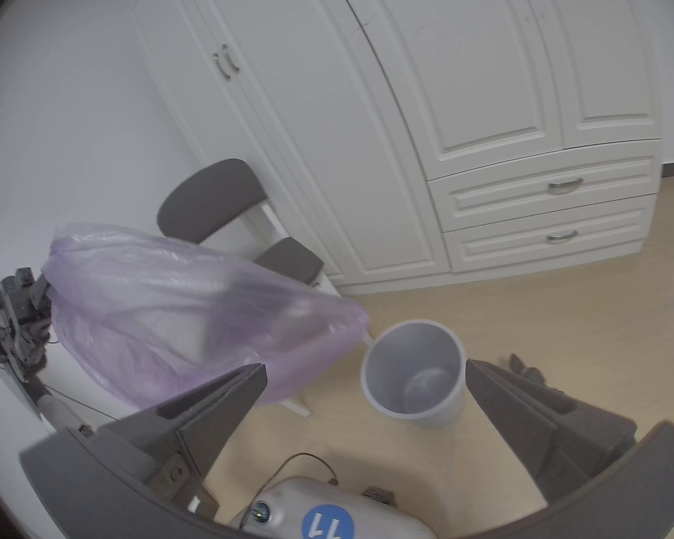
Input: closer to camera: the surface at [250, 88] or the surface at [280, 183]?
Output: The surface at [250, 88]
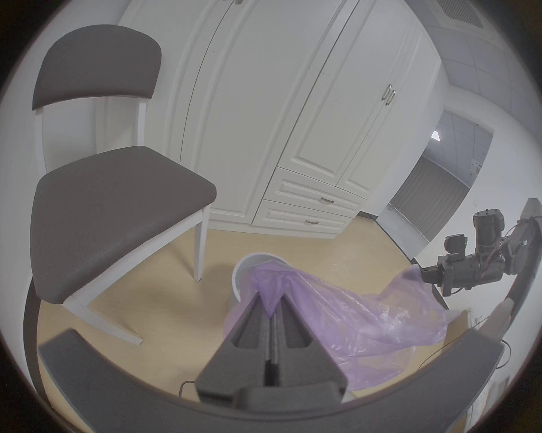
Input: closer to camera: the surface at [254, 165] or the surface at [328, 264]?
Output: The surface at [254, 165]
